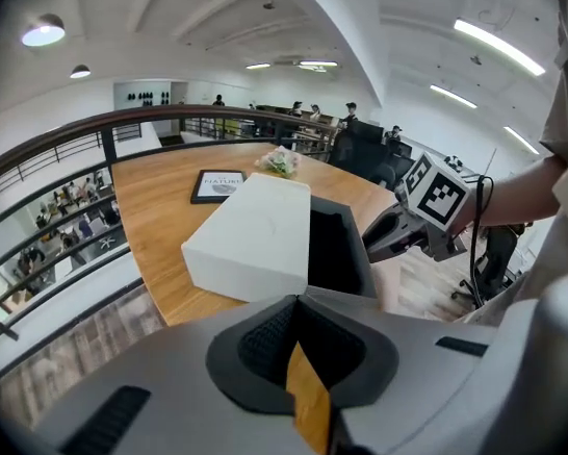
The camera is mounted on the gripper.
How much distance lies between the spot at (371, 281) and the spot at (232, 112), point to point? I need it in inches. Tell me briefly.
It's about 45.3 in.

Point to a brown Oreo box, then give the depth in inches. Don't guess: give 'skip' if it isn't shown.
skip

What's the range from the camera to the box near (253, 233)? I need it in inches. Tell me briefly. Don't guess: give 'skip' if it isn't shown.
It's about 7.9 in away.

